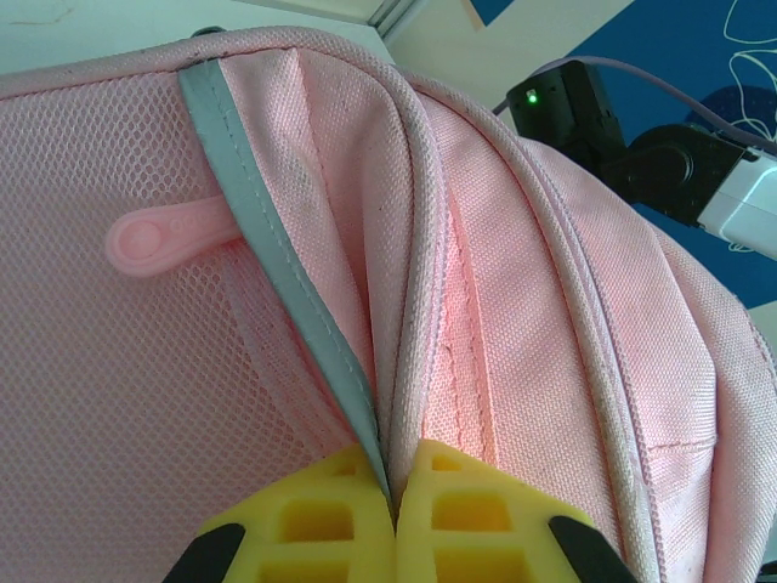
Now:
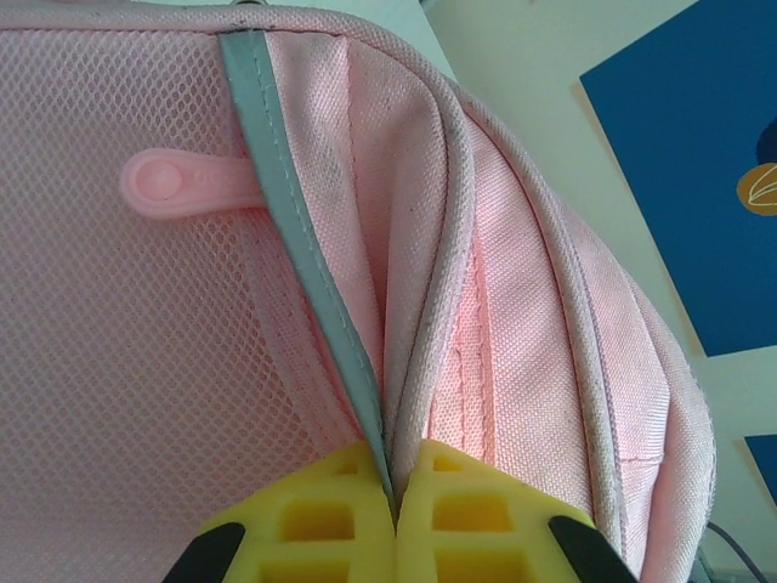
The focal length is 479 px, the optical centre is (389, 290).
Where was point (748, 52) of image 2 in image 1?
[660, 58]
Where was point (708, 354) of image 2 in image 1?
hidden
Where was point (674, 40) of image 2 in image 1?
[598, 52]
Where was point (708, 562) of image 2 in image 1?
hidden
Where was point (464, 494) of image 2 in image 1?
on the gripper
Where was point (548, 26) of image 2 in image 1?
[492, 50]
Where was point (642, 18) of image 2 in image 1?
[570, 36]
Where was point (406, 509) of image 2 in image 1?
on the gripper
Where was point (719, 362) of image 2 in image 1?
hidden
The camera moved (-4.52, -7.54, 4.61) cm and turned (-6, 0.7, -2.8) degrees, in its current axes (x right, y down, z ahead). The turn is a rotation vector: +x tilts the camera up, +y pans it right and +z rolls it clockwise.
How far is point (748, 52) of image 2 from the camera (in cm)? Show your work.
Match in image 1: (660, 58)
Lens distortion: small
Corrected for the turn = (660, 58) rotated by (6, -0.7, 2.8) degrees = (680, 9)
Shift in x = 680 - 748 = -68 px
Pixels from centre = 680 - 389 = 291 px
Depth = (focal length · move right - pixels from centre · move ahead) / shift = (479 · (-4.52) - 291 · 4.61) / (-68) = (-2165.08 - 1341.51) / (-68) = -3506.59 / (-68) = 51.6 cm
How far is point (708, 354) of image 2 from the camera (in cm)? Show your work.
Match in image 1: hidden, so can't triangulate
Depth by eye ≈ 65.0 cm
